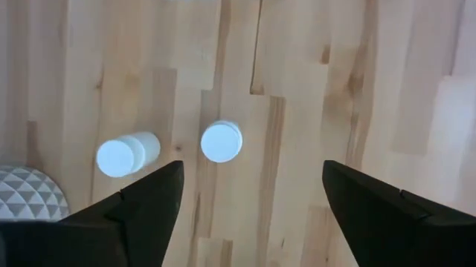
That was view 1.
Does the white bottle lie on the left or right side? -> left
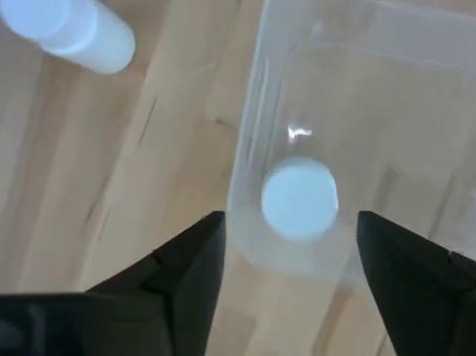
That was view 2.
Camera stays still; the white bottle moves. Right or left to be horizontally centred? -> right
